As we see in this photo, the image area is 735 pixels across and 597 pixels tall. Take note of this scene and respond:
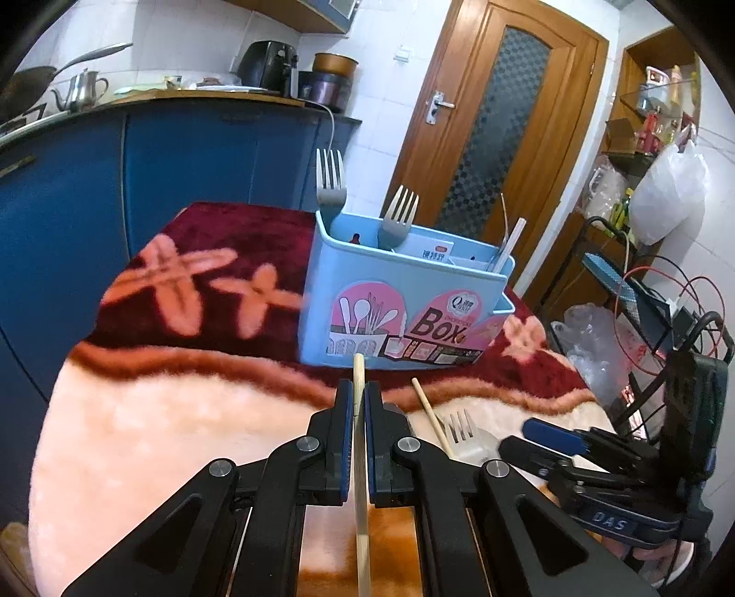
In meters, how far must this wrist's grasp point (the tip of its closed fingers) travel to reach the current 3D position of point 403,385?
0.104

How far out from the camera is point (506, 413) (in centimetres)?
22.6

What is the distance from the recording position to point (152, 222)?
0.517 metres

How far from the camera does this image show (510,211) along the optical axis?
123.6 centimetres

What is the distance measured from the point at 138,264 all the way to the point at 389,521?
332 mm

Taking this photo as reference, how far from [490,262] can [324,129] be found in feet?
3.606

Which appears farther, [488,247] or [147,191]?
[147,191]

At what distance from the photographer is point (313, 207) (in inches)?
52.74

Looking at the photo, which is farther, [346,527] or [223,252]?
[223,252]

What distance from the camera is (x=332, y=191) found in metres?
0.191

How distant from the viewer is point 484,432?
203 millimetres

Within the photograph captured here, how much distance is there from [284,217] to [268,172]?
1.976ft

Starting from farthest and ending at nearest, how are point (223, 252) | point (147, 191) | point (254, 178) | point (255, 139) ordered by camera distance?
point (254, 178) > point (255, 139) > point (147, 191) > point (223, 252)

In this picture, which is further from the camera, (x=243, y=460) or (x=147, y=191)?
(x=147, y=191)

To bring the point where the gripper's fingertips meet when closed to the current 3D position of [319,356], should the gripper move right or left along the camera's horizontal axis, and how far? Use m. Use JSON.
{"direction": "left", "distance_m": 0.032}

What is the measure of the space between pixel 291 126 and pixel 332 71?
503mm

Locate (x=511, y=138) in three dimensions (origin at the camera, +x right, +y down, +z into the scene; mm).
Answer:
(723, -846, 1033)

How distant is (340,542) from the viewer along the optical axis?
4.74 inches

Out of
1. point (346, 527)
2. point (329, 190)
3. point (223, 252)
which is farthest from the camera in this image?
point (223, 252)

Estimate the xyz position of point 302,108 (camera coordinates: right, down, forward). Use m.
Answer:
(-0.212, -0.738, 0.803)

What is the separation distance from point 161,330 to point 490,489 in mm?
246

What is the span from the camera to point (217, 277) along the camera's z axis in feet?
0.864

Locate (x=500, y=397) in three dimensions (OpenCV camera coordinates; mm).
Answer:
(134, 79, 241)

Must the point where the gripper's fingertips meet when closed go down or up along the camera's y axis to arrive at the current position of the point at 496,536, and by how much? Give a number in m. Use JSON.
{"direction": "down", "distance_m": 0.018}

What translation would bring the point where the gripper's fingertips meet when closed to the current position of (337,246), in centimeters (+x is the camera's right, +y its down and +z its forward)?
(-1.4, -7.4, 3.0)

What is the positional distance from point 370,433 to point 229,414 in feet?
0.384

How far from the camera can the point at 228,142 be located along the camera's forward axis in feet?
2.013
